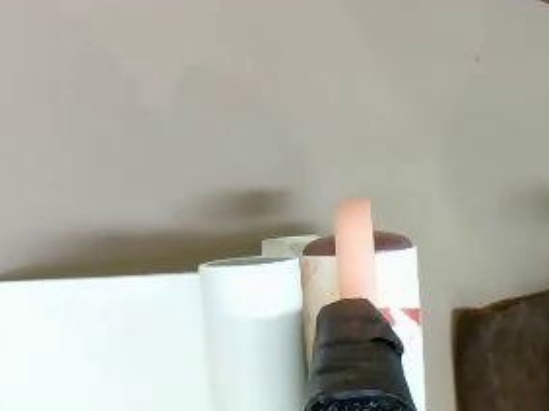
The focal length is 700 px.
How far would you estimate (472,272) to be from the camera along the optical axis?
0.362 m

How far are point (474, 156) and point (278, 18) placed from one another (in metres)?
0.138

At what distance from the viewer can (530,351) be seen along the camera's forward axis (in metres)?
0.380

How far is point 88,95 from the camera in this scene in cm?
24.4

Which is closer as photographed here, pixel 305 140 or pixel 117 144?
pixel 117 144

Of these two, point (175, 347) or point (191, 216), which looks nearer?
point (175, 347)

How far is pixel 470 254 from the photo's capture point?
1.184 ft

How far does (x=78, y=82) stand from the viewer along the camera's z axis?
0.795ft

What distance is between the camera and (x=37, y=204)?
232 millimetres

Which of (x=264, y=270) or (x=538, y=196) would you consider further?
(x=538, y=196)

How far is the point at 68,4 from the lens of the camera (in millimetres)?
241

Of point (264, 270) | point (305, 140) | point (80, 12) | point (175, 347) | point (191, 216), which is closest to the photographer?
point (264, 270)

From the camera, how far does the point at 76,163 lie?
0.790 ft

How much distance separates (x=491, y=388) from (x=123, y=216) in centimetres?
22.3

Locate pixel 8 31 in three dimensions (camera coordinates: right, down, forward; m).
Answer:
(-0.092, -0.062, 0.228)

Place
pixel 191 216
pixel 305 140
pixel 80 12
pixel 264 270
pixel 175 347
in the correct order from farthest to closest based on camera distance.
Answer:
pixel 305 140 → pixel 191 216 → pixel 80 12 → pixel 175 347 → pixel 264 270

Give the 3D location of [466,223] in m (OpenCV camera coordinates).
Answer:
(0.101, 0.009, 0.360)

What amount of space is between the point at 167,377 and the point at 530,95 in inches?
11.79

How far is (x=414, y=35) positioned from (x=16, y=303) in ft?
0.759

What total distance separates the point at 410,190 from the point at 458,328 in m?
0.078

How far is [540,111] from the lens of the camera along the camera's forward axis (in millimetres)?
406

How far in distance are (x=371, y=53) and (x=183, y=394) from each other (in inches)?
7.75

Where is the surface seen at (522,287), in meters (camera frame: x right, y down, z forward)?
(0.145, 0.046, 0.389)
